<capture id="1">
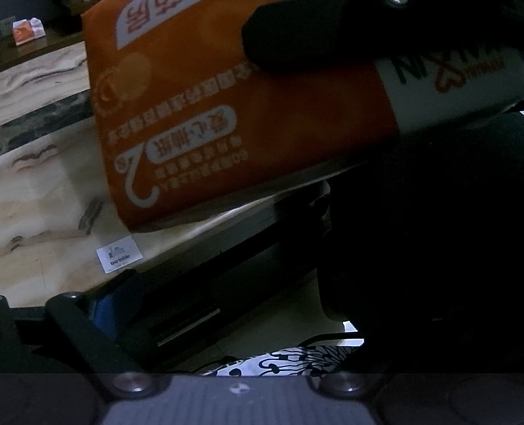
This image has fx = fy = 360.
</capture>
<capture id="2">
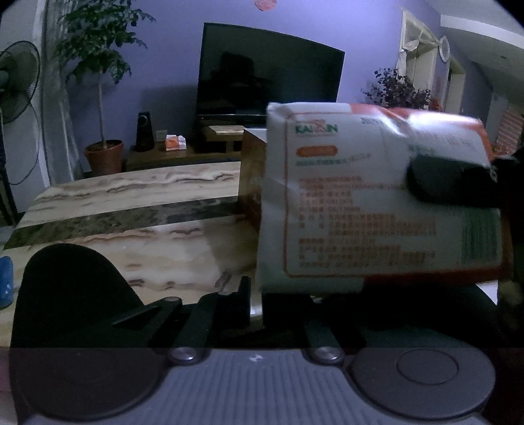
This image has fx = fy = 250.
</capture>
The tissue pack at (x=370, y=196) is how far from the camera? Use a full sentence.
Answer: From the lens, the tissue pack at (x=370, y=196) is about 3.3 inches away.
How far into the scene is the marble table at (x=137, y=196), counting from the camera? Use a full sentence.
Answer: The photo places the marble table at (x=137, y=196) at a depth of 27.0 inches.
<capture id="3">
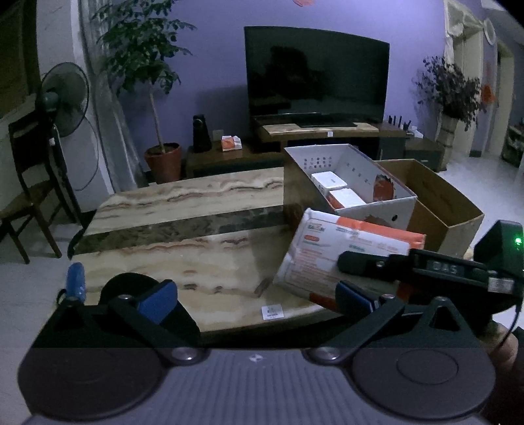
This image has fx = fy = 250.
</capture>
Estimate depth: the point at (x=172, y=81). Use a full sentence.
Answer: Relative to the camera, the point at (x=172, y=81) sits at a depth of 45.6 inches.
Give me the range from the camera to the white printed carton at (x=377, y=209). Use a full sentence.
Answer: From the lens, the white printed carton at (x=377, y=209) is about 17.3 inches away.
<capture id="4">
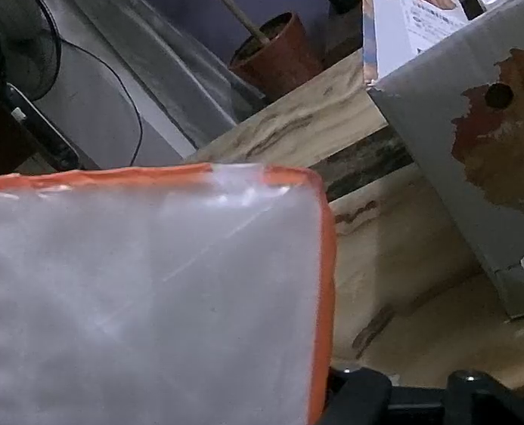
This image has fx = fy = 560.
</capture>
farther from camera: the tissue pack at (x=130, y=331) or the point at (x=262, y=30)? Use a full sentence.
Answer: Of the tissue pack at (x=130, y=331) and the point at (x=262, y=30), the one sitting further away is the point at (x=262, y=30).
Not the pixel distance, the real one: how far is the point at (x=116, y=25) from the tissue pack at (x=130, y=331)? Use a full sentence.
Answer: The distance separating the point at (x=116, y=25) and the tissue pack at (x=130, y=331) is roughly 69.4 inches.
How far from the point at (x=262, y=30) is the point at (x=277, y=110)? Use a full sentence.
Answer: The Euclidean distance from the point at (x=277, y=110) to the point at (x=262, y=30) measures 30.5 inches.
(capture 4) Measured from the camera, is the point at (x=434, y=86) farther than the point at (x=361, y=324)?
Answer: No
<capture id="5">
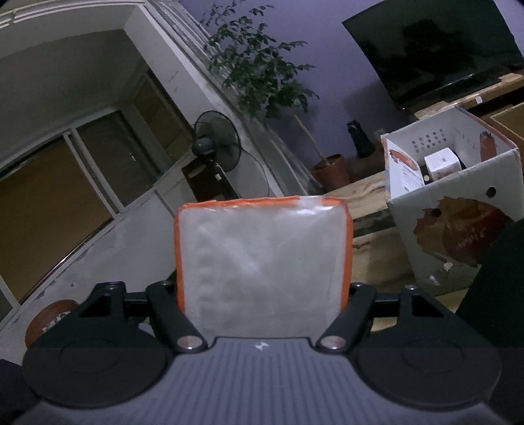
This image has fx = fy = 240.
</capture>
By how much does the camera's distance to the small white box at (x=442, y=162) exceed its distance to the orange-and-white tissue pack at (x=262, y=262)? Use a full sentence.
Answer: Measured from the camera, the small white box at (x=442, y=162) sits behind the orange-and-white tissue pack at (x=262, y=262) by 13.0 inches.
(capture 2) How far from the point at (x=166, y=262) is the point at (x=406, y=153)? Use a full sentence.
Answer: Measured in 3D, the distance from the point at (x=406, y=153) to the point at (x=166, y=262) is 18.7 inches.
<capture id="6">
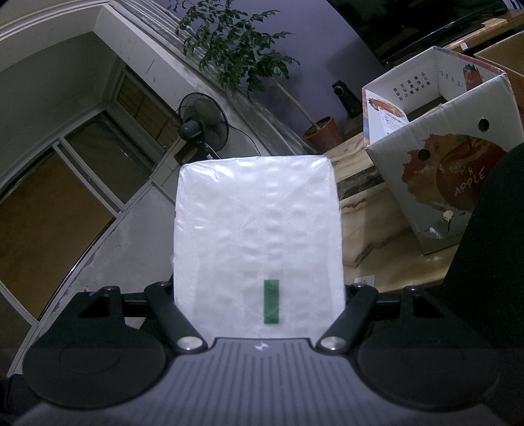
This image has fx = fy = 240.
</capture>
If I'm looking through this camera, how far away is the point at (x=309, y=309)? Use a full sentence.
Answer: The camera is separated from the point at (x=309, y=309) by 3.4 inches.
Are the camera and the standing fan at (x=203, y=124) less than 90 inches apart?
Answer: Yes
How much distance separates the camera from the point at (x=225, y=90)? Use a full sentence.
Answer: The photo places the point at (x=225, y=90) at a depth of 63.1 inches.
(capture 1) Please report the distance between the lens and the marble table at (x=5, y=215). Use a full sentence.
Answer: In camera coordinates, the marble table at (x=5, y=215) has a depth of 15.5 inches.
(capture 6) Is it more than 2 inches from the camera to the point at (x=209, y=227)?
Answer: Yes
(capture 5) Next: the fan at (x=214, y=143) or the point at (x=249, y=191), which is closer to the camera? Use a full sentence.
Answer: Of the two, the fan at (x=214, y=143) and the point at (x=249, y=191), the one nearest the camera is the fan at (x=214, y=143).
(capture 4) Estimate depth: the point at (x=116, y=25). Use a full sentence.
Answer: Judging by eye, the point at (x=116, y=25) is 66.1 inches from the camera.
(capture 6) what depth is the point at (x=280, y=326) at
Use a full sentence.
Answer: Measured from the camera, the point at (x=280, y=326) is 3.3 inches away.
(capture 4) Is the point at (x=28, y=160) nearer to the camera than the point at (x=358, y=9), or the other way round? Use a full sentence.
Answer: Comparing the point at (x=358, y=9) with the point at (x=28, y=160), the nearer to the camera is the point at (x=358, y=9).
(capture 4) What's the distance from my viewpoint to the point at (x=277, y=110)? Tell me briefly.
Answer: The camera depth at the point at (x=277, y=110) is 41.8 inches.
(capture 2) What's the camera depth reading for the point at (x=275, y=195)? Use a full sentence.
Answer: Judging by eye, the point at (x=275, y=195) is 3.8 inches from the camera.
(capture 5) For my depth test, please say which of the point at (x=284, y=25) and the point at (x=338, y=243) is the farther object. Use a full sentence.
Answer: Measured from the camera, the farther of the point at (x=284, y=25) and the point at (x=338, y=243) is the point at (x=284, y=25).
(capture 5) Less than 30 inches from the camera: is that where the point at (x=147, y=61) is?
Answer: No
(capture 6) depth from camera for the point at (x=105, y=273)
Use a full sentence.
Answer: Relative to the camera, the point at (x=105, y=273) sits at a depth of 83.0 inches.
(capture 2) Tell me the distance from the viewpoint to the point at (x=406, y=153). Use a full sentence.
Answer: Looking through the camera, the point at (x=406, y=153) is about 3.1 inches away.
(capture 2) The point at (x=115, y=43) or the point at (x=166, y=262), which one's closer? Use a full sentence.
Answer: Comparing the point at (x=166, y=262) with the point at (x=115, y=43), the nearer to the camera is the point at (x=166, y=262).
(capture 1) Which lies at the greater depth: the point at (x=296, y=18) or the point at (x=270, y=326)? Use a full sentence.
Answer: Between the point at (x=296, y=18) and the point at (x=270, y=326), the more distant from the lens is the point at (x=270, y=326).
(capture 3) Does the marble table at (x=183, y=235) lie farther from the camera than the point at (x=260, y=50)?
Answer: No
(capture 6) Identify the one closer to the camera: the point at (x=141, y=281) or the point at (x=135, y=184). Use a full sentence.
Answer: The nearer to the camera, of the point at (x=141, y=281) and the point at (x=135, y=184), is the point at (x=141, y=281).
